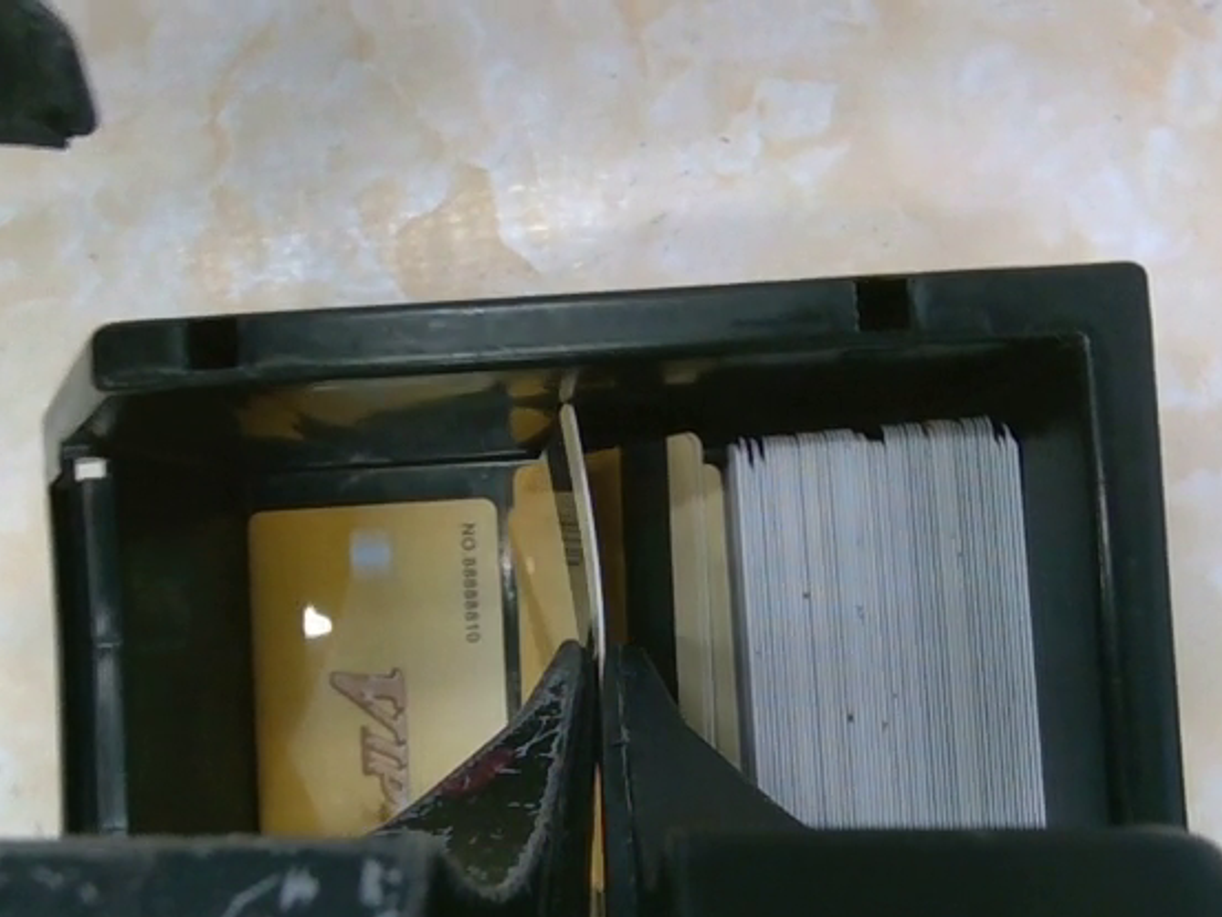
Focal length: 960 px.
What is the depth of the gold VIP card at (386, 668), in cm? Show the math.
Real span ≈ 5.3 cm
Endpoints: (256, 675), (505, 662)
Span in the image = √((505 − 256)² + (675 − 662)²) = 249 px
Depth = focal length × real span / span in the image = 960 × 5.3 / 249 = 20.4 cm
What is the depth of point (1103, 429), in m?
0.123
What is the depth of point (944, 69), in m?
0.204
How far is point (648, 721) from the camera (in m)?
0.108
